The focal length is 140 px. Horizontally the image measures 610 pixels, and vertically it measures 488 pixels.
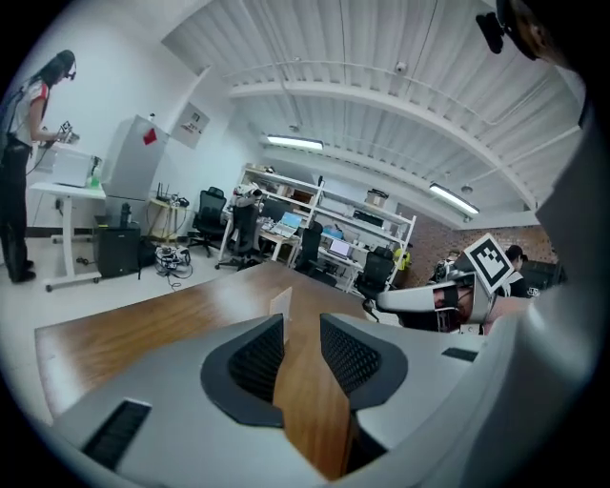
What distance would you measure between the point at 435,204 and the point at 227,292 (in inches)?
167.72

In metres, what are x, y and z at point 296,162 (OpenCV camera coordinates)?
(-0.129, -2.019, 3.442)

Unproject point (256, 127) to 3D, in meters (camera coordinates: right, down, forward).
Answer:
(-1.099, -2.782, 2.905)

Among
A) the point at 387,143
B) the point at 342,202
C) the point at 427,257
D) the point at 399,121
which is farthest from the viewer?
the point at 427,257

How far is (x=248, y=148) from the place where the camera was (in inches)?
116.96

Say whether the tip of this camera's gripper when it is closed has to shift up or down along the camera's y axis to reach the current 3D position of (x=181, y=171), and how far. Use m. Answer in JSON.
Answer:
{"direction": "up", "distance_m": 1.108}

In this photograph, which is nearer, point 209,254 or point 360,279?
point 209,254

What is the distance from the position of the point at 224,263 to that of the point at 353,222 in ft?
7.61

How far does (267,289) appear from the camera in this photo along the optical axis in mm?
538

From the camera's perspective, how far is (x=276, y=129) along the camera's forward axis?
9.203ft

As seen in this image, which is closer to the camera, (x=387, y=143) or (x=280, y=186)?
(x=387, y=143)

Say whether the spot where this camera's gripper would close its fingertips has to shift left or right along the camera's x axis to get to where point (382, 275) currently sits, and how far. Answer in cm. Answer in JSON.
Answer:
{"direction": "right", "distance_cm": 140.0}

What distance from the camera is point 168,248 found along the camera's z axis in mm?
1293

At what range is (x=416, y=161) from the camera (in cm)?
209.0

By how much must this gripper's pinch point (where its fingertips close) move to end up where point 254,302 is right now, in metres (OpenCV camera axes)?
(-0.159, 0.142, 0.313)

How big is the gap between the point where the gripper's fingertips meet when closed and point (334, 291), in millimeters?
731

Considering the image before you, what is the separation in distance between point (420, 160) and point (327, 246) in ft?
7.95

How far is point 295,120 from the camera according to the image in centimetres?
218.8

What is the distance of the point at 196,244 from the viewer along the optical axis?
216.1 cm

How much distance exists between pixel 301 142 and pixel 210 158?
1670 mm

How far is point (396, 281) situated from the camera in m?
4.87

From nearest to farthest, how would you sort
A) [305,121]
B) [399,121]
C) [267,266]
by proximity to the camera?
[267,266] → [399,121] → [305,121]

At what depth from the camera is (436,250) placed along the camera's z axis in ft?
11.37

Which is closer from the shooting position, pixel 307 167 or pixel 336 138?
pixel 336 138

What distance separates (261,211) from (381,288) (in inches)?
102.92

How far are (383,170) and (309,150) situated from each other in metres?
1.80

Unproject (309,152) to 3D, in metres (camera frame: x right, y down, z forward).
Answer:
(0.188, -2.251, 3.352)
